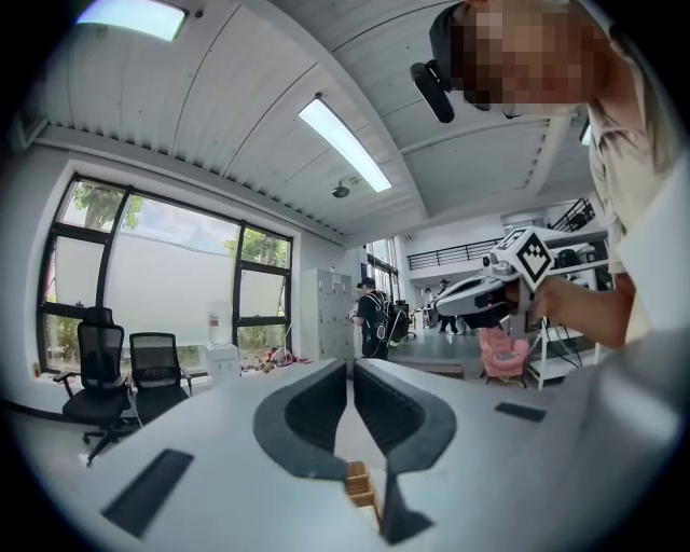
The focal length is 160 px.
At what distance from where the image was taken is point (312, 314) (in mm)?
2343

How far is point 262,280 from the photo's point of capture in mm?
2430

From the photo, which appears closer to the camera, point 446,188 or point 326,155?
point 326,155

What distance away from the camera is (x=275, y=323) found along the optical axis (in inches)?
97.45

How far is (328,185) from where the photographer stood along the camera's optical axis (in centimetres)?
211.7

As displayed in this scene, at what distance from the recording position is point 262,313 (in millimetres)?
2363

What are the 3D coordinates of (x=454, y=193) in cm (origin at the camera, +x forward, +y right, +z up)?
(217.4, 171.5, 134.3)

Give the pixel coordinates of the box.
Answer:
(358, 484)

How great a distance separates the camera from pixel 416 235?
780.9cm

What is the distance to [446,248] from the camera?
6919 millimetres

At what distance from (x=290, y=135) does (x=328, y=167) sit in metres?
0.604

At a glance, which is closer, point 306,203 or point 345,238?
point 306,203

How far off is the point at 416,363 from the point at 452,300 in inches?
114.41

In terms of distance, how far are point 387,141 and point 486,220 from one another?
7739mm

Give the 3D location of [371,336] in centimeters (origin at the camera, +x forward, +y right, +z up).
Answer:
(178.4, 27.0, -69.0)

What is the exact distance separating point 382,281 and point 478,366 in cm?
410.5

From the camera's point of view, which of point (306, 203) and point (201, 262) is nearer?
point (201, 262)

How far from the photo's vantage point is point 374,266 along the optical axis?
545.7 centimetres
